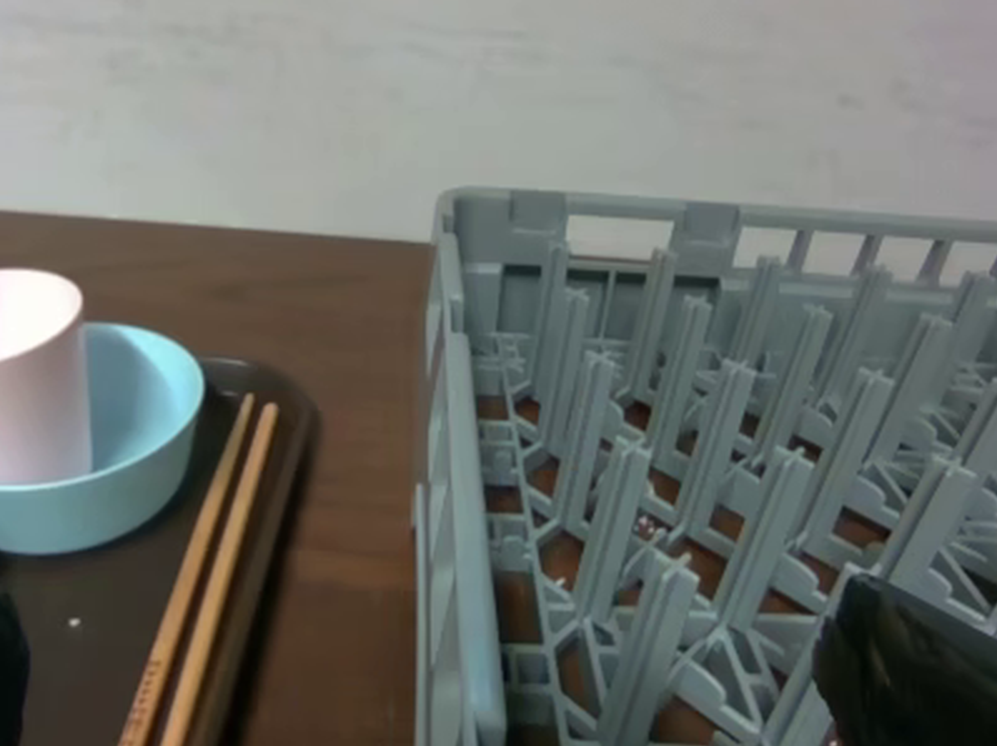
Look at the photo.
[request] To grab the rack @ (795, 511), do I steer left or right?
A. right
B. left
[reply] A.
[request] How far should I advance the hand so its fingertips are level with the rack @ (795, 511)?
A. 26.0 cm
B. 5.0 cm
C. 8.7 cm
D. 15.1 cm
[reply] D.
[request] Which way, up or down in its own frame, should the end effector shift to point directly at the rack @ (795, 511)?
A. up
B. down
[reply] B.
